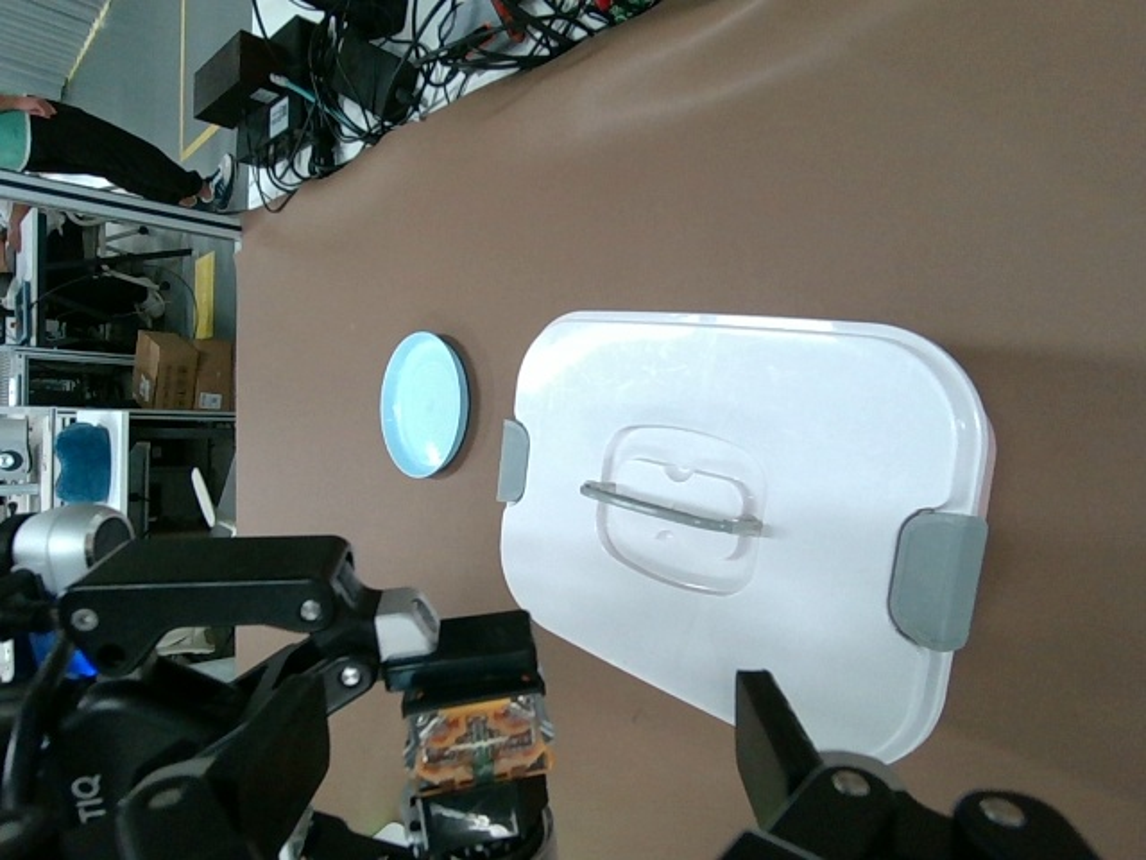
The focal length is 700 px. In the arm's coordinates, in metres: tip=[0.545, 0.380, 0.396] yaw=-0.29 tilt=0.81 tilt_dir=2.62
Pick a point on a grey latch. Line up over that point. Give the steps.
Grey latch: at (940, 550)
Where the gripper would land: (531, 685)
Offset right in the picture ~ 0.013 m
Offset up in the picture ~ 0.008 m
Picture right, in the arm's axes = (cos(yaw), sin(yaw)) = (cos(-0.29), sin(-0.29)) = (0.958, -0.286)
Picture up, in the arm's axes = (-sin(yaw), cos(yaw)) = (0.286, 0.958)
Move = offset right * picture right + offset up * picture up = 0.013 * (0.958, -0.286) + 0.008 * (0.286, 0.958) = (0.015, 0.004) m
New position = tip + move = (0.545, 0.380) + (0.015, 0.004) = (0.560, 0.384) m
Distance to move = sqrt(0.015**2 + 0.004**2) = 0.016 m
Lined up to begin with (within 0.02 m)? 0.016 < 0.02, so yes
